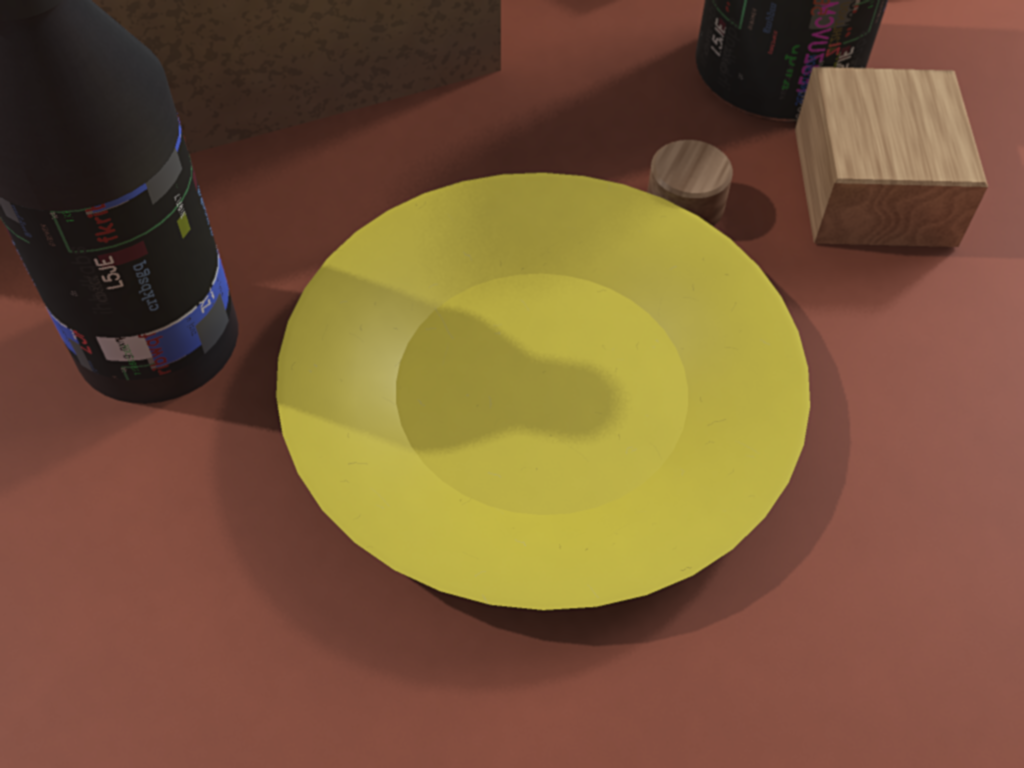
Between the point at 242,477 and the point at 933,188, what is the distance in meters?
0.27

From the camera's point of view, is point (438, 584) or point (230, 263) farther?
point (230, 263)

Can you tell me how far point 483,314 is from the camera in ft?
1.43

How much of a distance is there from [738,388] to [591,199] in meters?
0.10

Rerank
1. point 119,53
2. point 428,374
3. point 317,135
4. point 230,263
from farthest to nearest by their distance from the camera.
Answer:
point 317,135, point 230,263, point 428,374, point 119,53

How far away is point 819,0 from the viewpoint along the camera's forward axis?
0.45 meters

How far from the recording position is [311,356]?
0.41 meters

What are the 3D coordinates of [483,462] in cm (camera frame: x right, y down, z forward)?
(-1.0, 2.7, 39.8)

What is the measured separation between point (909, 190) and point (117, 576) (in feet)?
1.03

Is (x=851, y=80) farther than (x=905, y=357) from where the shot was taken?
Yes

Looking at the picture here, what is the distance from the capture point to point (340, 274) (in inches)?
16.91

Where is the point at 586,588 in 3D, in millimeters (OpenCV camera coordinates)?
(23, 63, 358)

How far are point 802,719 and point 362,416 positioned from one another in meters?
0.17

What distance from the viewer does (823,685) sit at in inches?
14.13

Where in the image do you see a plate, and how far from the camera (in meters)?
[543, 391], 0.416 meters

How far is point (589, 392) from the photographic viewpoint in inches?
16.36

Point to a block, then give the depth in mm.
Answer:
(888, 157), 440 mm

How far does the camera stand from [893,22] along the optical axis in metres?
0.54

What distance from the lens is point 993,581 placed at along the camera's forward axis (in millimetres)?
380
